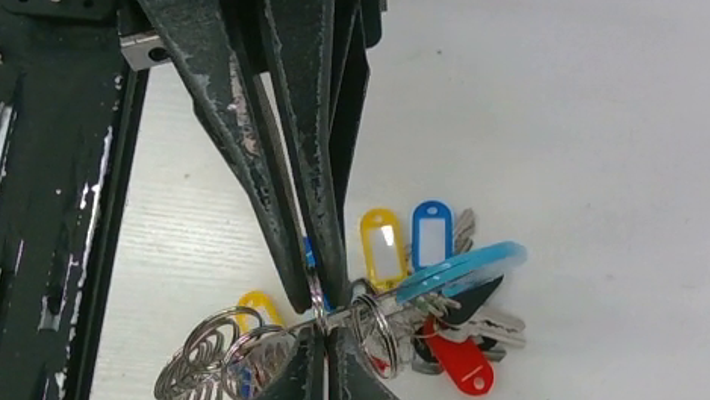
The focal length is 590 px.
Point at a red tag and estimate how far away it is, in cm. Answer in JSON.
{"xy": [465, 361], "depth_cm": 31.1}
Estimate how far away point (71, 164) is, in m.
0.341
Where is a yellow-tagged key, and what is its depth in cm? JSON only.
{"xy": [382, 235], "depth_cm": 33.5}
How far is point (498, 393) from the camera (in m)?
0.319
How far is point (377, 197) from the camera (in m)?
0.340
